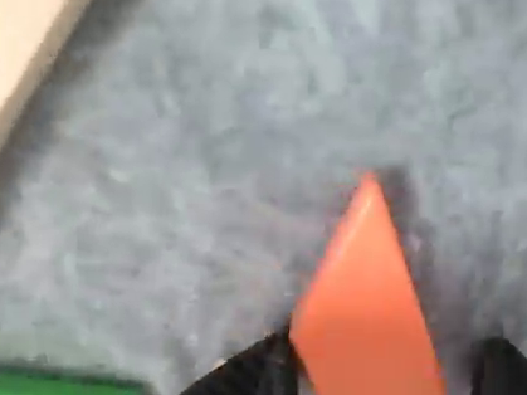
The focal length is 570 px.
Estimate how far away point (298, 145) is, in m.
0.101
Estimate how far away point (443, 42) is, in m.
0.094
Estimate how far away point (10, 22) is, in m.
0.082
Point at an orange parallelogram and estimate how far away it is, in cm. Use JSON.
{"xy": [360, 333], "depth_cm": 10.7}
